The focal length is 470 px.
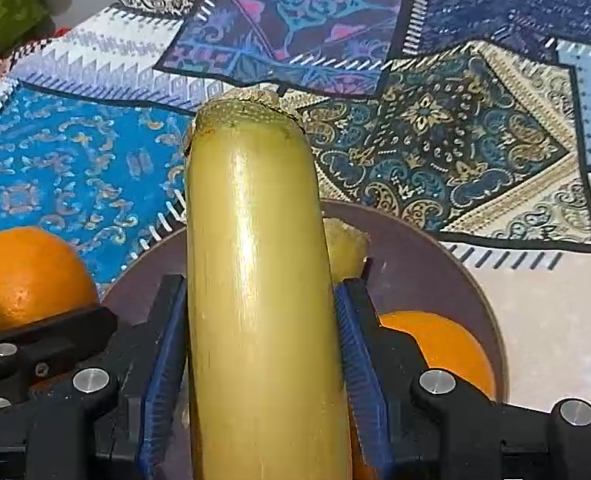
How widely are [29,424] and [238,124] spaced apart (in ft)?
0.26

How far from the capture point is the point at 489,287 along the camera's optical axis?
229 mm

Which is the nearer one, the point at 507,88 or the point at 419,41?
the point at 507,88

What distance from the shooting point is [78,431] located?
0.07 m

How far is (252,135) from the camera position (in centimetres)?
10.7

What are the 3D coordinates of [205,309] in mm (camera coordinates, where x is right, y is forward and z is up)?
(-19, 102, -15)

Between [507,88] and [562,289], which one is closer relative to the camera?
[562,289]

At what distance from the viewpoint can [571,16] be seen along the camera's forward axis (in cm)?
34.1

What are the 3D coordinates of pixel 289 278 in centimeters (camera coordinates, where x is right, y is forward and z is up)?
(-0.1, 10.1, -0.8)

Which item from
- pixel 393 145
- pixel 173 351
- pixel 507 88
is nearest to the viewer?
pixel 173 351

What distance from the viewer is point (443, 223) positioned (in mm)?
263

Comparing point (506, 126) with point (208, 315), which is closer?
point (208, 315)

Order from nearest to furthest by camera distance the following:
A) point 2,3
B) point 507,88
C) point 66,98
1. point 507,88
2. point 66,98
3. point 2,3

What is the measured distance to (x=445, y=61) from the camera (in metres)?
0.33

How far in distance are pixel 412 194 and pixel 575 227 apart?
0.10 m

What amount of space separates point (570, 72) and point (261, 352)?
0.35m

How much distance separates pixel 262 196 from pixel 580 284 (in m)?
0.19

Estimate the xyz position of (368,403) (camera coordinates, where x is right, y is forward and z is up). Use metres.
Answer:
(0.013, 0.082, -0.030)

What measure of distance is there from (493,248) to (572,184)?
8.1cm

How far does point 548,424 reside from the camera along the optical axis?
0.228ft

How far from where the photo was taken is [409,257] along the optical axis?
223 millimetres

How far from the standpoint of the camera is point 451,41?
0.35 metres

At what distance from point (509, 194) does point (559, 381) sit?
0.406ft
